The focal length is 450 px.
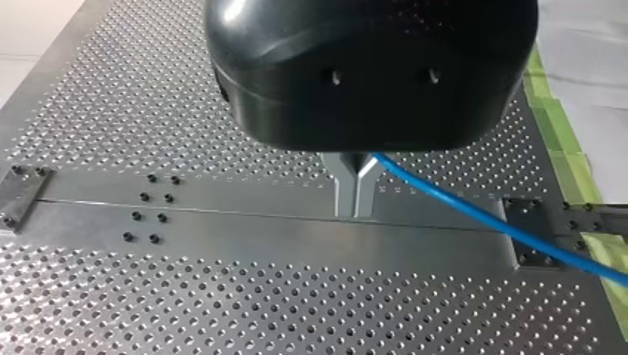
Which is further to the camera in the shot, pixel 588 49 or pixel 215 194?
pixel 588 49

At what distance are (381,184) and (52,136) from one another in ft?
1.500

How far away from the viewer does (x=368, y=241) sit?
534 millimetres

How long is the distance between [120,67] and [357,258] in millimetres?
508

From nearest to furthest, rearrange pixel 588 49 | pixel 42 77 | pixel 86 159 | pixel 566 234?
1. pixel 566 234
2. pixel 86 159
3. pixel 42 77
4. pixel 588 49

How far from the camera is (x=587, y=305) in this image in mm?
490

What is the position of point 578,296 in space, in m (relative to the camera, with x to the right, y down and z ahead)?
(0.285, 0.116, 0.496)

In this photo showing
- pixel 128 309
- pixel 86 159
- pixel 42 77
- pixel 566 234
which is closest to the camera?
pixel 128 309

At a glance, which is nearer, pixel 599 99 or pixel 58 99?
pixel 58 99

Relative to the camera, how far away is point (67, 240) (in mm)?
519

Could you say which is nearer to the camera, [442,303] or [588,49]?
[442,303]

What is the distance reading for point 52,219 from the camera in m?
0.536

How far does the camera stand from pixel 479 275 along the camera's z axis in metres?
0.510

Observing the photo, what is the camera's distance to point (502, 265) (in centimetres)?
52.1

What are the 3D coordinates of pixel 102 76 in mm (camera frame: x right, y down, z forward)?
(-343, -183, 716)

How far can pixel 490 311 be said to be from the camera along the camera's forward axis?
482 millimetres

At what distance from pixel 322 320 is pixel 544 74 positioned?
58.1 centimetres

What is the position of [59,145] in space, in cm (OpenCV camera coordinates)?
(-35.3, -6.3, 61.5)

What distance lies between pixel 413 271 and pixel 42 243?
42.4 cm

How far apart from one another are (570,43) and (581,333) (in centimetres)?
58.8

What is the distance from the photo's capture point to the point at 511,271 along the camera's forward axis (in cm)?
51.6

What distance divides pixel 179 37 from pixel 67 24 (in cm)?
21.0

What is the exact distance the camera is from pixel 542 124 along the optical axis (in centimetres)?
67.9
